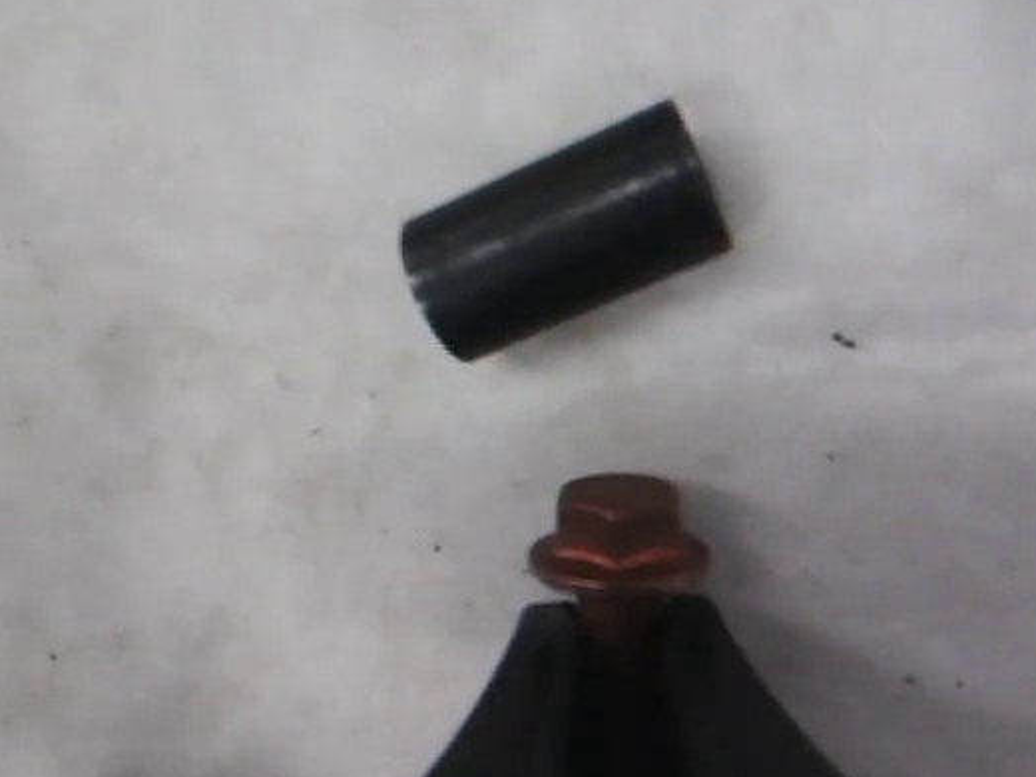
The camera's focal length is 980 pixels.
Q1. How long is the black sleeve at its longest point?
[A] 3 cm [B] 2 cm
A1. [A]

Q2. The black sleeve — how wide is it in reality? Round it.
A2. 2 cm

Q3. What is the distance between the camera and the copper bolt?
[A] 6 cm [B] 11 cm
A3. [B]

